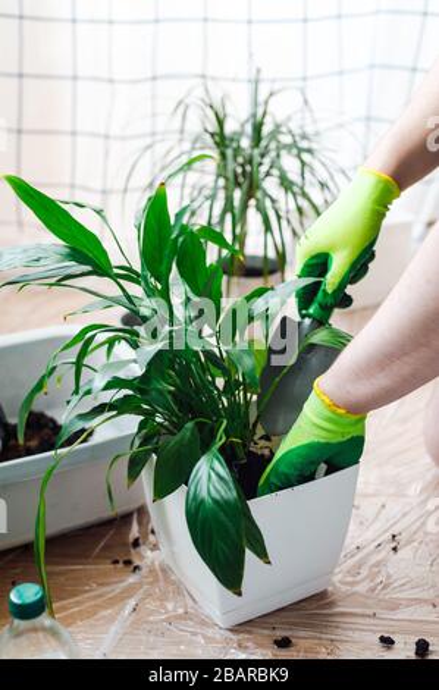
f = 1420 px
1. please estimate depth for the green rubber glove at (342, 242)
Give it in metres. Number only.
1.662
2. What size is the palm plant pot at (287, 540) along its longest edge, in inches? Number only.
7.8
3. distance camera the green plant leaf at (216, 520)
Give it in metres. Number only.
1.356
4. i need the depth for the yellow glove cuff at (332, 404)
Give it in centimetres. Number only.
146.6
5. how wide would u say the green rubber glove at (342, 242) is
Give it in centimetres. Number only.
8.2
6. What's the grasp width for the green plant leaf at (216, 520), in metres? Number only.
0.051
